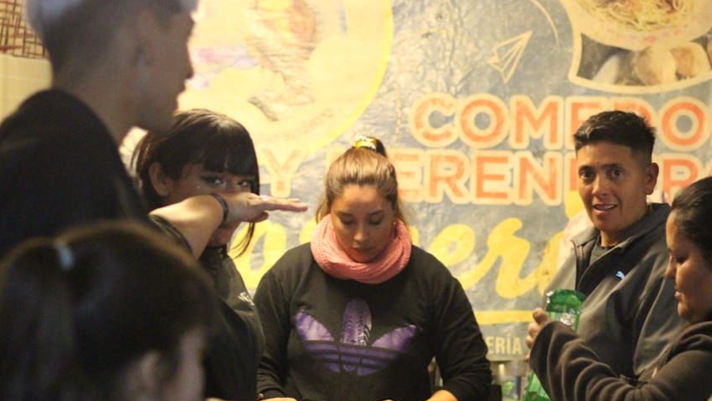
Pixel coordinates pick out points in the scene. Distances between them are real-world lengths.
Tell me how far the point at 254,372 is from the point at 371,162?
1552 millimetres

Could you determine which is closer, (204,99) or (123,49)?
(123,49)

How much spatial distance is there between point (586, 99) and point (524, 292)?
34.4 inches

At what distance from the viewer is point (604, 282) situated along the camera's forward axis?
122 inches

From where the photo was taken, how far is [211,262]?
2.72 meters

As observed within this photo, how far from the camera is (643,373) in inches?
108

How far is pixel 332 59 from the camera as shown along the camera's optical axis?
195 inches

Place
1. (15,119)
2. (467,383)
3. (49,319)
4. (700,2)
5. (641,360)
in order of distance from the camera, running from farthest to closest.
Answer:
(700,2), (467,383), (641,360), (15,119), (49,319)

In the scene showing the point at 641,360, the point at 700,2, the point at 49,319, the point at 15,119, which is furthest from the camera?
the point at 700,2

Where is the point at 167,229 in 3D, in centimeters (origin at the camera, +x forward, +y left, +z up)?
(211, 35, -5)

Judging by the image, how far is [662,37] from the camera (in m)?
4.88

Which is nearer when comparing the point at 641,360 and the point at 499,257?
the point at 641,360

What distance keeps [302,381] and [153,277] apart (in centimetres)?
230

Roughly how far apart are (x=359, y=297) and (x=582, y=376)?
4.49 ft

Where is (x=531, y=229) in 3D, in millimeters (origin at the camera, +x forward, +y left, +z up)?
(4910, -757, -126)

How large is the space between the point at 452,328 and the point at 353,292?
34 centimetres

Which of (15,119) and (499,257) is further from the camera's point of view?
(499,257)

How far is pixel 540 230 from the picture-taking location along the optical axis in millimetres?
4908

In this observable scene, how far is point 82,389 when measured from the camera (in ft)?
4.42

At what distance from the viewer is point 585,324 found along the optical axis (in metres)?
3.06

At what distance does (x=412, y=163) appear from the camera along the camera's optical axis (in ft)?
16.2

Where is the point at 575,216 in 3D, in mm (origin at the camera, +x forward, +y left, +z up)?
(4820, -935, -70)

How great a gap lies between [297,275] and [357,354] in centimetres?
36
